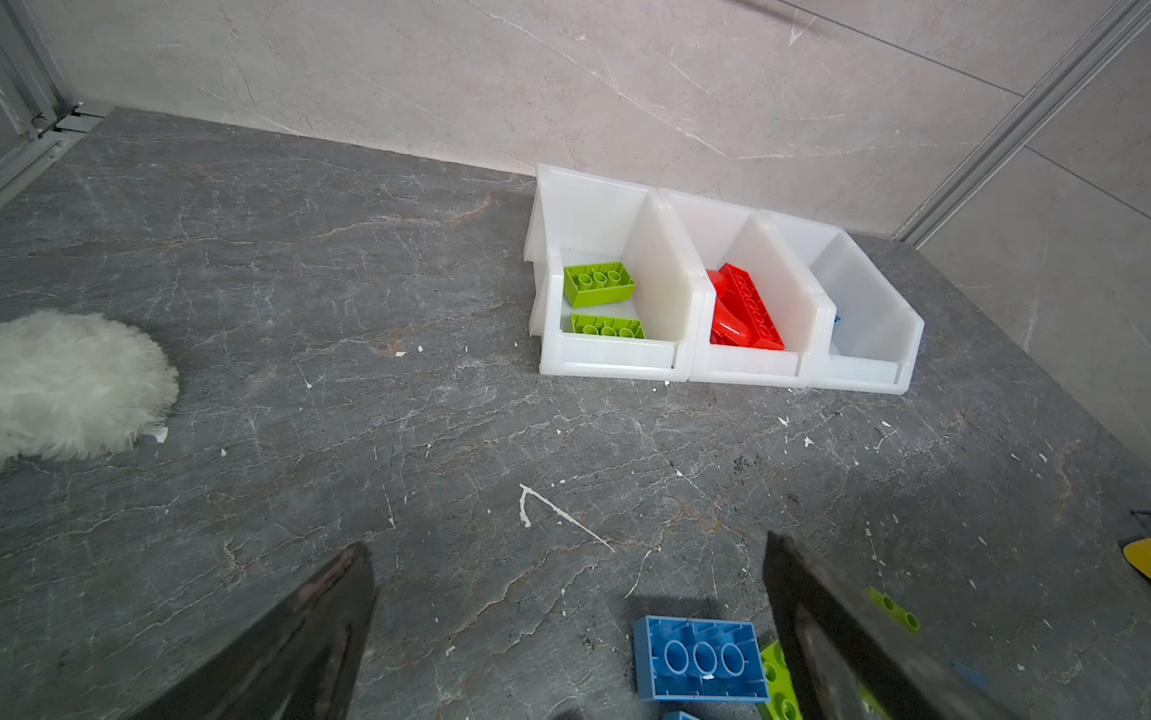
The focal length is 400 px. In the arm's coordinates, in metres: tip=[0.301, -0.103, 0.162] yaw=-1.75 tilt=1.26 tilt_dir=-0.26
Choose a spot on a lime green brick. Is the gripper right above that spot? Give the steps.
Lime green brick: pixel (601, 283)
Where the gripper would land: (496, 680)
Offset right in the image ≈ 0.057 m
Offset up in the image ≈ 0.263 m
Image right, in the arm's axes = (cos(yaw), sin(yaw)) = (cos(-1.75), sin(-1.75)) = (-0.178, -0.984)
Image up, in the arm's axes = (-sin(yaw), cos(yaw)) = (0.984, -0.178)
Move = offset right × image right + offset up × image up = 0.057 × (-0.178, -0.984) + 0.263 × (0.984, -0.178) = (0.249, -0.103) m
Goal = tip + move = (0.301, -0.103) + (0.249, -0.103) = (0.550, -0.206) m
Length of the move = √(0.249² + (-0.103)²) = 0.269 m
Lined up (within 0.02 m)? 0.269 ≥ 0.02, so no
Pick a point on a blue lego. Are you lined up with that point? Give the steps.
Blue lego: pixel (697, 658)
Where the gripper would land: (496, 680)
Offset right in the image ≈ 0.104 m
Offset up in the image ≈ 0.009 m
Image right, in the arm's axes = (cos(yaw), sin(yaw)) = (cos(-1.75), sin(-1.75)) = (-0.178, -0.984)
Image up, in the arm's axes = (-sin(yaw), cos(yaw)) = (0.984, -0.178)
Move = offset right × image right + offset up × image up = 0.104 × (-0.178, -0.984) + 0.009 × (0.984, -0.178) = (-0.010, -0.104) m
Goal = tip + move = (0.301, -0.103) + (-0.010, -0.104) = (0.291, -0.207) m
Length of the move = √((-0.010)² + (-0.104)²) = 0.104 m
Lined up (within 0.02 m)? 0.104 ≥ 0.02, so no
